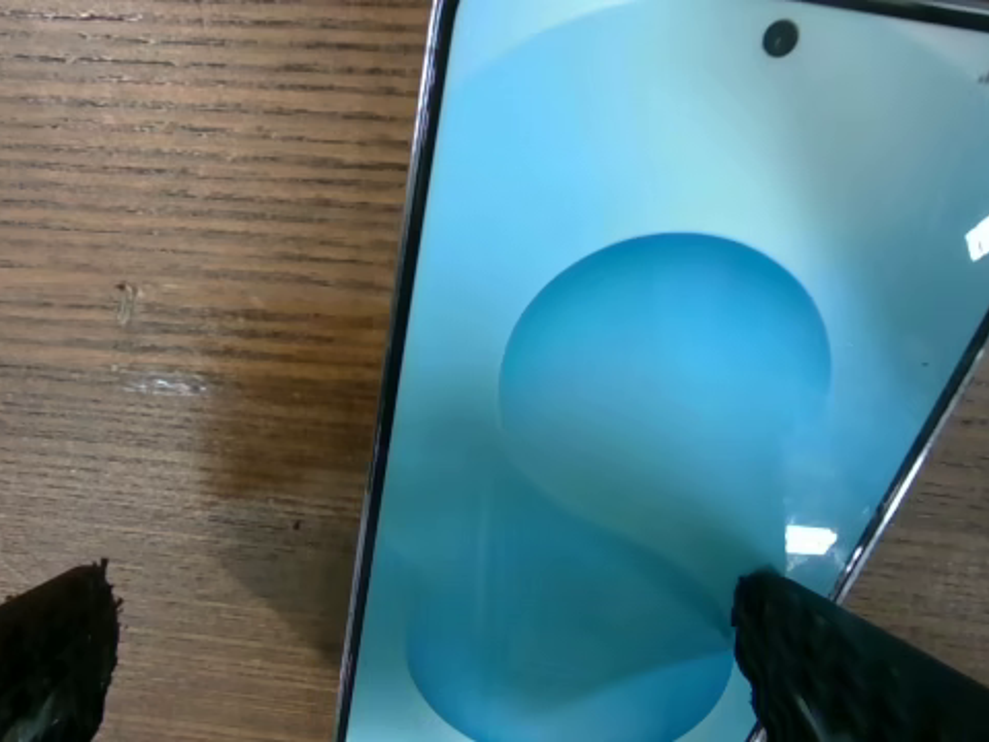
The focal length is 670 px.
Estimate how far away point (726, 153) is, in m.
0.074
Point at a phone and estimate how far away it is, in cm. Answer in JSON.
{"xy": [748, 186], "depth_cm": 7.5}
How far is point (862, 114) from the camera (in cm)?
7.0
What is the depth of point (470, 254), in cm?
8.2
